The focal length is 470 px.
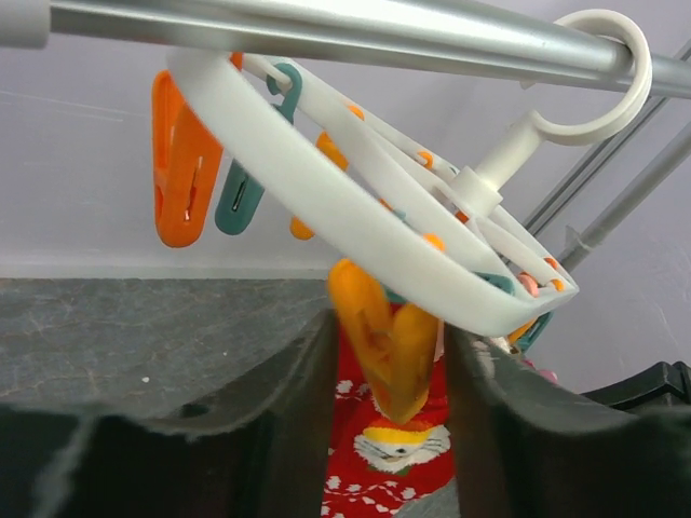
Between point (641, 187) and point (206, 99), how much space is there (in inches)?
16.71

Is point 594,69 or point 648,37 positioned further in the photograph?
point 648,37

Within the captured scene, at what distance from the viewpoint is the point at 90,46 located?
1.494 ft

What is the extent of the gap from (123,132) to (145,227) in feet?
0.477

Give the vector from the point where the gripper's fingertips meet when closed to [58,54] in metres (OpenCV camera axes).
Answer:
(-0.274, -0.206, 0.306)

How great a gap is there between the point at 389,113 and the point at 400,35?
49.8 centimetres

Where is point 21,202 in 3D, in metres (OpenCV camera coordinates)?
(-0.359, -0.063, 0.560)

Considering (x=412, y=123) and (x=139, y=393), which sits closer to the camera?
(x=139, y=393)

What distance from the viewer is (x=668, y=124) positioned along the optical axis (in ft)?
2.177

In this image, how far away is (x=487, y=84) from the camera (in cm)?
60.7

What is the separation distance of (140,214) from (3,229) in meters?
0.143

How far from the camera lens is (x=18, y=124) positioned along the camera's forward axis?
49.4 cm

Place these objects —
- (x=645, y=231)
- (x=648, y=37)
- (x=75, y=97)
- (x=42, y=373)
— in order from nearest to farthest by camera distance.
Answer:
1. (x=75, y=97)
2. (x=42, y=373)
3. (x=648, y=37)
4. (x=645, y=231)

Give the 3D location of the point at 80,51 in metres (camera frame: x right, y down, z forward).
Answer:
(-0.242, -0.192, 0.456)

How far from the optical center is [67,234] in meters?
0.611

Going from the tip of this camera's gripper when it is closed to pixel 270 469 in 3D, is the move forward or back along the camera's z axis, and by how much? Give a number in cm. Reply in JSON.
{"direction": "back", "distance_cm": 8.3}

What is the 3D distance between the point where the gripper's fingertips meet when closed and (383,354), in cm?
2.2

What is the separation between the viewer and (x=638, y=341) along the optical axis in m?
0.699

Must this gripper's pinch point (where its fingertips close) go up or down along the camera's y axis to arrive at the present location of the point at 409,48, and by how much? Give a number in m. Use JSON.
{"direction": "up", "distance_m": 0.075}

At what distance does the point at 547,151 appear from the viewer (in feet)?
2.411

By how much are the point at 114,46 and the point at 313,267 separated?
0.427 m

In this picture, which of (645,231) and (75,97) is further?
(645,231)

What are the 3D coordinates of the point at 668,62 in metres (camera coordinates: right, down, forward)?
(0.160, -0.098, 0.214)

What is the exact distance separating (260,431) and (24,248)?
0.661 meters

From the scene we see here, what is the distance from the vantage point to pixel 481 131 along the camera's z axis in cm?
66.7

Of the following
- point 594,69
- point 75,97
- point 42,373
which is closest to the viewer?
point 594,69

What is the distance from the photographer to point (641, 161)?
700 mm
